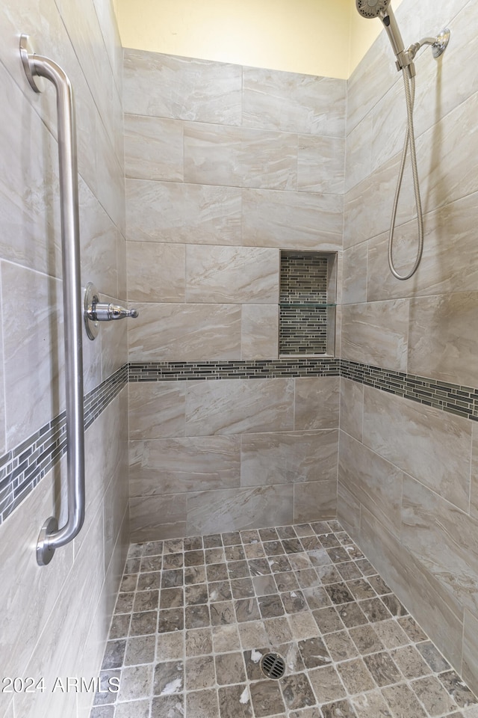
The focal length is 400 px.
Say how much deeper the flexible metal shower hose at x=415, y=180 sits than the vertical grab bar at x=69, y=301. 0.46 m
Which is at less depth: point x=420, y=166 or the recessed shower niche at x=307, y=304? point x=420, y=166
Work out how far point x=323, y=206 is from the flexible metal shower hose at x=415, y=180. 0.56 m
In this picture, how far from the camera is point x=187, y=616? 1.38 m
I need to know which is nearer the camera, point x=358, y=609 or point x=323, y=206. point x=358, y=609
